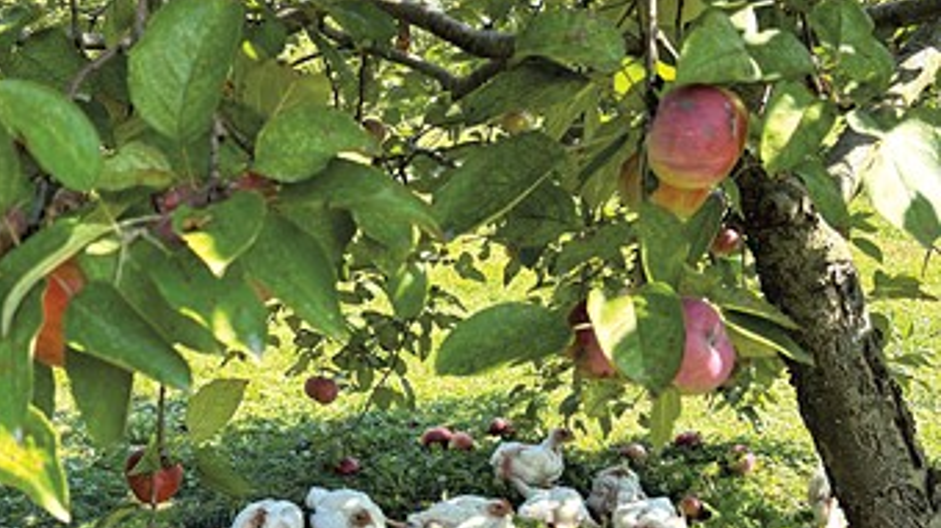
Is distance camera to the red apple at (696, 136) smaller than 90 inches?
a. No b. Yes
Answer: b
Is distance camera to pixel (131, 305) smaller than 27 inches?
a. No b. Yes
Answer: a
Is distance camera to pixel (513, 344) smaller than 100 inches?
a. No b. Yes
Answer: b
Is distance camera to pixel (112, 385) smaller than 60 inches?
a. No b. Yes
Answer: b
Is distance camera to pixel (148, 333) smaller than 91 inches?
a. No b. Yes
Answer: b
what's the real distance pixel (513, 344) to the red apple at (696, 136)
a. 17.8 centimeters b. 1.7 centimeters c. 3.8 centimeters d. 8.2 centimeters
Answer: a
